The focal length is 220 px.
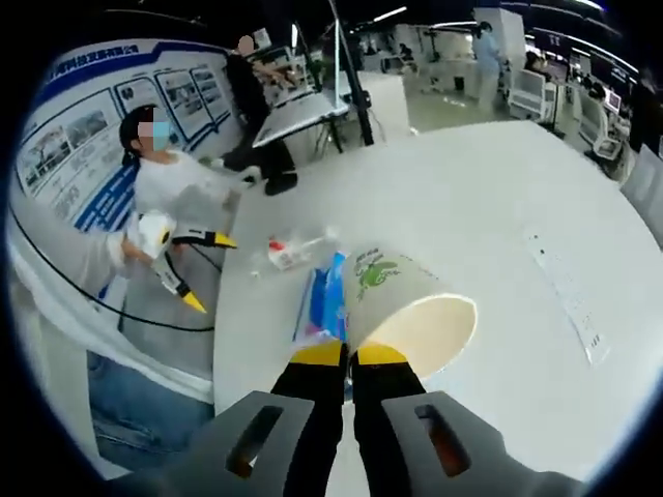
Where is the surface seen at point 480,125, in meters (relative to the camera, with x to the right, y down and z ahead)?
(0.487, -0.415, 0.585)

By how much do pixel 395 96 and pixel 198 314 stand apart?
2071 mm

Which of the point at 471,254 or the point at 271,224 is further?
the point at 271,224

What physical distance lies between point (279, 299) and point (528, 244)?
44.3cm

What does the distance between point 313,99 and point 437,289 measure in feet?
2.589

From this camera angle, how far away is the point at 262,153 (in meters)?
1.722

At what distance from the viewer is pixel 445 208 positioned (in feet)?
1.253

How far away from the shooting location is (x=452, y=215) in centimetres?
36.7

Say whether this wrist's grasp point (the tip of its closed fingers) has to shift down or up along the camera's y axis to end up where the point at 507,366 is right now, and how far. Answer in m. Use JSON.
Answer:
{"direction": "down", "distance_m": 0.102}

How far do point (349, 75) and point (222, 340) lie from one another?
0.757 metres

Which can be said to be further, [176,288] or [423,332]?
[176,288]

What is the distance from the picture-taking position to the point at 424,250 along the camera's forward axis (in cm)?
33.8

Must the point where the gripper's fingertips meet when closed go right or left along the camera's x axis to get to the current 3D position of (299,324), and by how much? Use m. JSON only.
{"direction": "left", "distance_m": 0.068}

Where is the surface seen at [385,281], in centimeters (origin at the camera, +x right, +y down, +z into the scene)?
(2.1, 1.9, 10.6)

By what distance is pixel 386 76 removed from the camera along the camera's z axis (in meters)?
1.566

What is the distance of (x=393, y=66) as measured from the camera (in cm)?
348.6

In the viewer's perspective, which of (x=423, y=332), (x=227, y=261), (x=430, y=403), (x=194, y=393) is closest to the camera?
(x=430, y=403)

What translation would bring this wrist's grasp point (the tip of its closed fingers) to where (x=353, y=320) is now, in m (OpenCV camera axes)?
(-0.006, -0.017, -0.025)

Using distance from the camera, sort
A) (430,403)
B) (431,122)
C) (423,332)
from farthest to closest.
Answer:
(431,122)
(423,332)
(430,403)

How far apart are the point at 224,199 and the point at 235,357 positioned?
2.765 feet

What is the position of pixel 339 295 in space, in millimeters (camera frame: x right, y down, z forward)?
(-5, 67, 275)

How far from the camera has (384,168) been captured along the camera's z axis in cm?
51.9

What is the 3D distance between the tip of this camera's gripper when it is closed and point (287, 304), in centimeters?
23.5

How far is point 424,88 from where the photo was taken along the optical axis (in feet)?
11.414

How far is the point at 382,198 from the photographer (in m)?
0.444

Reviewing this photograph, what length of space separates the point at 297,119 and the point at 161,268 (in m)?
0.485

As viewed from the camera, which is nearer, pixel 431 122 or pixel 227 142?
pixel 431 122
